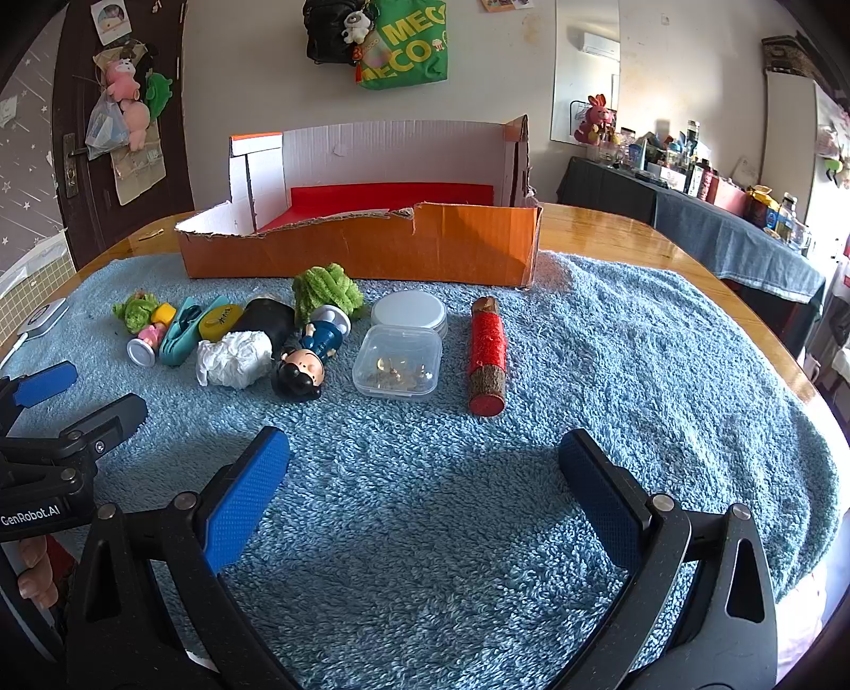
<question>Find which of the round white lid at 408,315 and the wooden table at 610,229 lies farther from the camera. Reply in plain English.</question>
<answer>Of the round white lid at 408,315 and the wooden table at 610,229, the more remote from the camera is the wooden table.</answer>
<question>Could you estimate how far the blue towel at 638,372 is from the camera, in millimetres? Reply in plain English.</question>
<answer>Seen from the camera, the blue towel at 638,372 lies at a depth of 139 millimetres.</answer>
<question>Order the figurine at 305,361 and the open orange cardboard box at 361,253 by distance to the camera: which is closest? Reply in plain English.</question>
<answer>Of the two, the figurine at 305,361 and the open orange cardboard box at 361,253, the one nearest the camera is the figurine.</answer>
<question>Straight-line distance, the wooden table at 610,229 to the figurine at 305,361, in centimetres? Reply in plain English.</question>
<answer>The figurine at 305,361 lies at a distance from the wooden table at 610,229 of about 41.7 centimetres.</answer>
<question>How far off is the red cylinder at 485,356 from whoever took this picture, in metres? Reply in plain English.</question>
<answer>The distance between the lens and the red cylinder at 485,356 is 0.131 metres.</answer>
